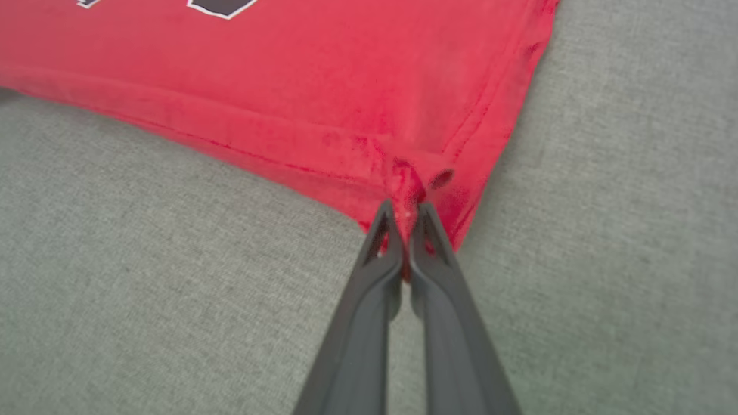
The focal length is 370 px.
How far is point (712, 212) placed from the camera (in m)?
0.123

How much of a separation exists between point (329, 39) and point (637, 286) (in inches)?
6.59

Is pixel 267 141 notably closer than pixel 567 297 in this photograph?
No

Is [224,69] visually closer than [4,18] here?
Yes

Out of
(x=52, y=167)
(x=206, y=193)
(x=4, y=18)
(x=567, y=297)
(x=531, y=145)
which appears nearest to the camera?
(x=567, y=297)

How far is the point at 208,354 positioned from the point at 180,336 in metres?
0.015

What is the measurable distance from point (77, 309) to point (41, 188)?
2.70 inches

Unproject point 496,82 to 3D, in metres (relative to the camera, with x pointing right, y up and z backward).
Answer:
(0.055, 0.054, -0.153)

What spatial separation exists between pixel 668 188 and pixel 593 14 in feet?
0.306

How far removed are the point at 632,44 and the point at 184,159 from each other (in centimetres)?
21.3

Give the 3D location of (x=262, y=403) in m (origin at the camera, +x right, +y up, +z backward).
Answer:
(-0.038, -0.069, -0.136)

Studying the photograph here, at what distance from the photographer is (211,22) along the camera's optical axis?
196mm

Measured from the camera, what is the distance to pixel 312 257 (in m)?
0.147

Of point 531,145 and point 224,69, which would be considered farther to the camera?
point 224,69

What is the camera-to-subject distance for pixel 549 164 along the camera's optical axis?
0.460ft

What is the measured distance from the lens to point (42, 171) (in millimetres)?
192

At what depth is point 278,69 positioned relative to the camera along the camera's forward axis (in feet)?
0.576

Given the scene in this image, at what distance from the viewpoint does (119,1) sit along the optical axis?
218 millimetres

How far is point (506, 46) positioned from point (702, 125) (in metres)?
0.088

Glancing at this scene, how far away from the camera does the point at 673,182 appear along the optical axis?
0.425 feet

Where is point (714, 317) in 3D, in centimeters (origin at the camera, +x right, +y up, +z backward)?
(11.6, -3.8, -11.3)

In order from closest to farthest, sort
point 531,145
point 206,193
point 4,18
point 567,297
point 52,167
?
1. point 567,297
2. point 531,145
3. point 206,193
4. point 52,167
5. point 4,18

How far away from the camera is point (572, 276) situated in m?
0.126
